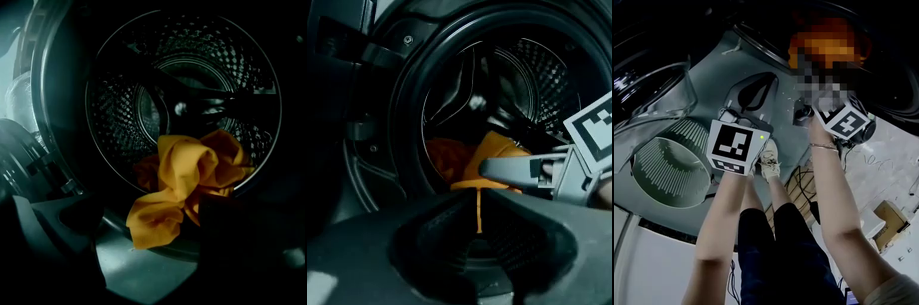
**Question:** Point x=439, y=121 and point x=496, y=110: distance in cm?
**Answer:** 25.0 centimeters

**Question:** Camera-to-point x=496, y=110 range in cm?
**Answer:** 61.7 centimeters

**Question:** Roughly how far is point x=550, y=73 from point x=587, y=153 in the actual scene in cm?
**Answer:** 45.8 centimeters

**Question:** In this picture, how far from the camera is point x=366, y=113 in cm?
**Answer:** 16.0 centimeters

